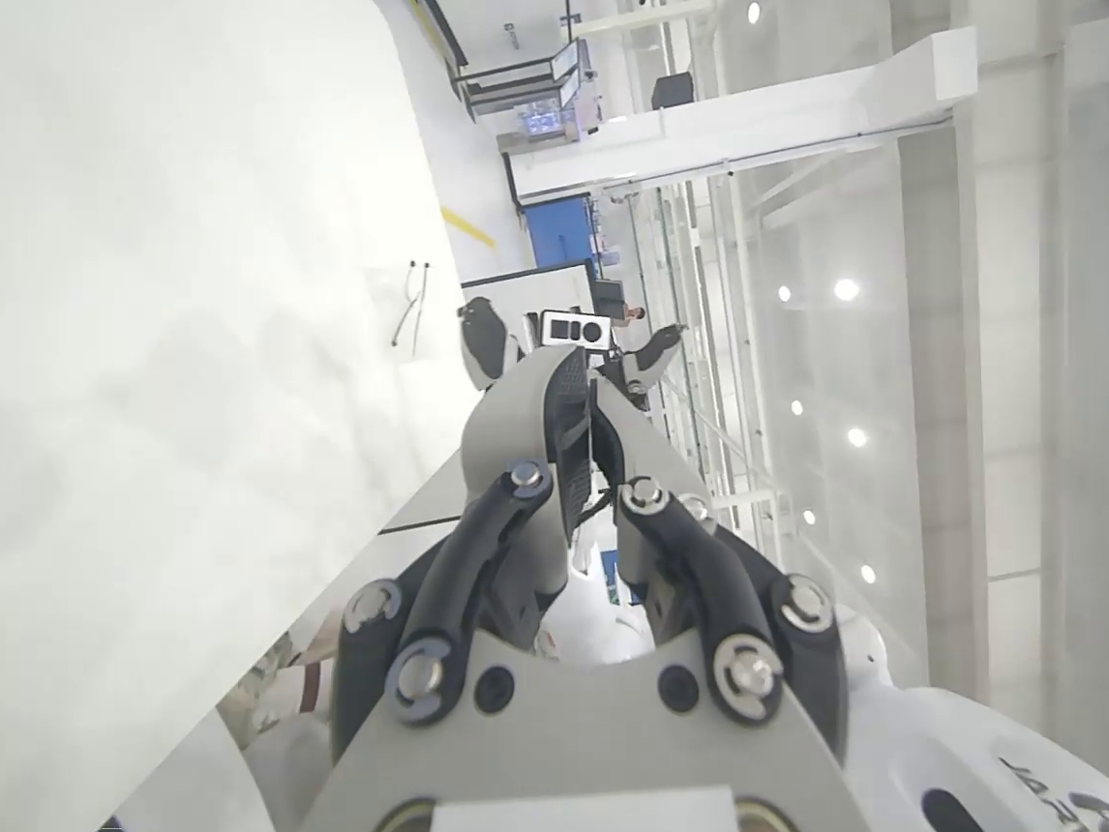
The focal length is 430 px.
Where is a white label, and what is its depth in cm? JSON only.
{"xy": [652, 823], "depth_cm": 4.6}
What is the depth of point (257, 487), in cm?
24.4
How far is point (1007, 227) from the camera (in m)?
2.552
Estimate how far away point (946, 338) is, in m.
2.944
